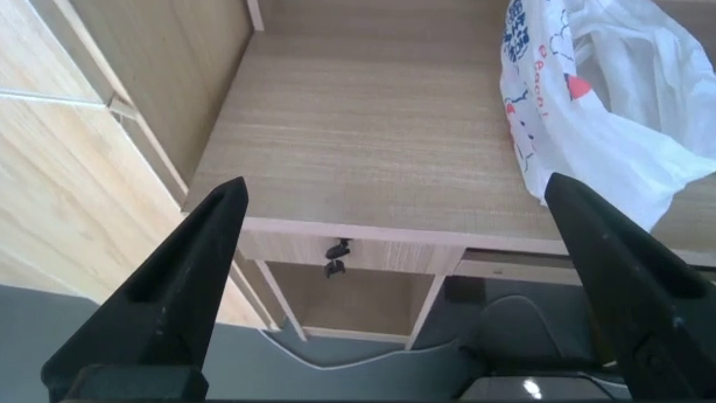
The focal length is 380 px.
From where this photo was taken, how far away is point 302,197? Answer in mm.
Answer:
Depth: 416 mm.
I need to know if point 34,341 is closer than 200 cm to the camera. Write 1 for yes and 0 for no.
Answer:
1
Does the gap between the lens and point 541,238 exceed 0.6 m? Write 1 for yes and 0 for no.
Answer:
0
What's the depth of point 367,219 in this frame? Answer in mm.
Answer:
About 402 mm.
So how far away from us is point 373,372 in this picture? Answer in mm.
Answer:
960 mm, roughly.
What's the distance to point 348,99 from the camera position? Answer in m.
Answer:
It's 0.502 m away.
